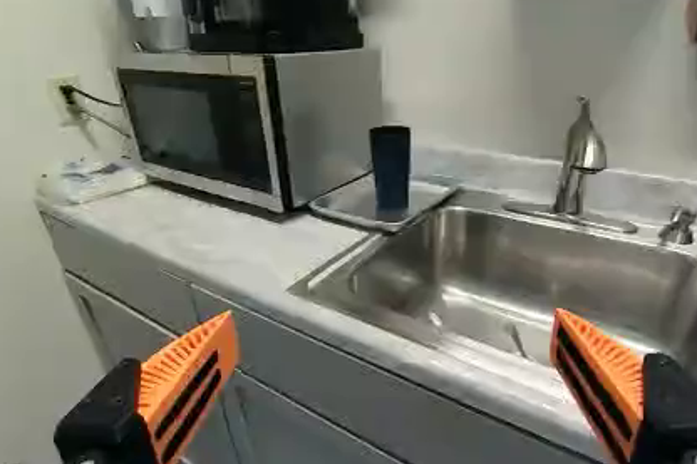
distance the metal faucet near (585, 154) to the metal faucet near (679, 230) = 0.294 metres
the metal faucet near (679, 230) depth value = 0.725 metres
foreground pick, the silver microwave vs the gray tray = The silver microwave
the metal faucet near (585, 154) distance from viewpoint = 0.591 metres
